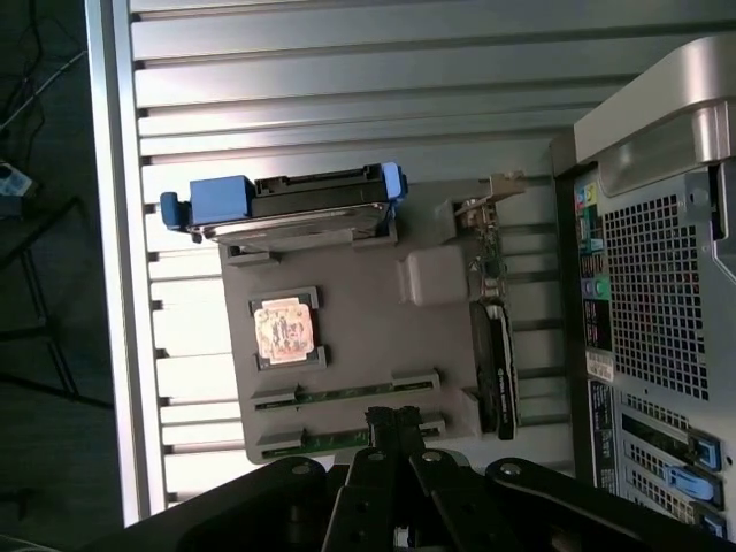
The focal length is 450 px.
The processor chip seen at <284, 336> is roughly 1.7 inches across.
